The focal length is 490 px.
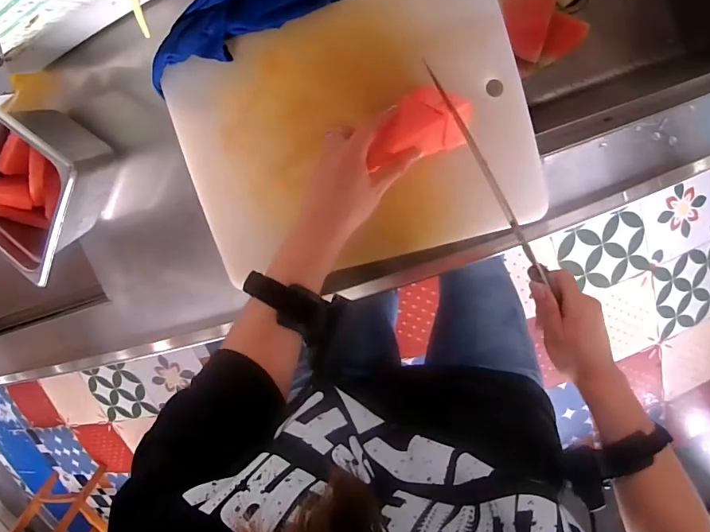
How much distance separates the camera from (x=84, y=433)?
203.3 centimetres

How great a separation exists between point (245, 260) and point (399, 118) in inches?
9.80

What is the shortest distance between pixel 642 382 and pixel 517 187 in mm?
1506

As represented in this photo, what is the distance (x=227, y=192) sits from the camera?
53.8 centimetres

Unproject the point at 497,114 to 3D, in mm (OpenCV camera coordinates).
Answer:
(152, -158, 486)

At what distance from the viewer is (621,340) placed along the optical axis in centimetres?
153.0

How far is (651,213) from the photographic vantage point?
1.330 m

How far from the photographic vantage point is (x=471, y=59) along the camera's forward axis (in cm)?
46.4

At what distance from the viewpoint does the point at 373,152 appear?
44.0cm

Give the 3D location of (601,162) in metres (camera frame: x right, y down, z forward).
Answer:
(0.279, -0.109, 0.494)

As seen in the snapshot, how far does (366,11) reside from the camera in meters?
0.449

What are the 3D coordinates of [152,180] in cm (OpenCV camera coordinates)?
(-28.5, -11.4, 63.8)

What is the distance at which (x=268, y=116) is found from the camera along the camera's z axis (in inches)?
19.63

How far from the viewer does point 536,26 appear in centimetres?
65.8

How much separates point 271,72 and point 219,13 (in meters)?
0.087

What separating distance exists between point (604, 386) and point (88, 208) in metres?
0.594

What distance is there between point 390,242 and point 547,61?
434mm
